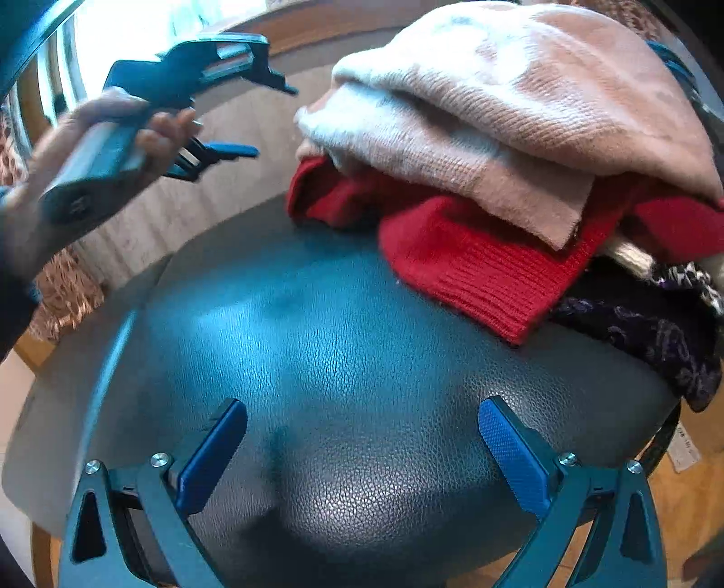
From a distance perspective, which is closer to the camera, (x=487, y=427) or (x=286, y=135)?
(x=487, y=427)

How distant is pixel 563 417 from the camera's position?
9.9 centimetres

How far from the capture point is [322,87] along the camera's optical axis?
0.445m

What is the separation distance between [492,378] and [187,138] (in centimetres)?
27.7

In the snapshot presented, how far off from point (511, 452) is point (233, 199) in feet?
2.208

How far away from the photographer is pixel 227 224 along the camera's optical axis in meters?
0.440

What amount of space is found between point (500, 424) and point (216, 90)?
69.4 cm

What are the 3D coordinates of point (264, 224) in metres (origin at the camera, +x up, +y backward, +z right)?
(0.122, -0.370, -0.137)

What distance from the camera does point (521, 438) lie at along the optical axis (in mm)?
72

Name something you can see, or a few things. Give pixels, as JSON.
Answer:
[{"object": "dark leather seat", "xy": [344, 362]}]

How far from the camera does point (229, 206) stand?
574 millimetres

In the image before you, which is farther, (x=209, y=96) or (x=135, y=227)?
(x=135, y=227)

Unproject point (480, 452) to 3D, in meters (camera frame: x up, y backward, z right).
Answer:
(-0.064, -0.104, 0.054)

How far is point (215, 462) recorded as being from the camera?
7.5 centimetres

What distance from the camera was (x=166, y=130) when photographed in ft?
0.481

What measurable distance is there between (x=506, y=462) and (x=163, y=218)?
0.766 m

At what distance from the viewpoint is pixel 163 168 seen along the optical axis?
0.519 feet

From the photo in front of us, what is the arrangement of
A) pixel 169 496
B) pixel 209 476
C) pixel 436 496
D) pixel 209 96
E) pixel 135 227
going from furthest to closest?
1. pixel 135 227
2. pixel 209 96
3. pixel 436 496
4. pixel 209 476
5. pixel 169 496
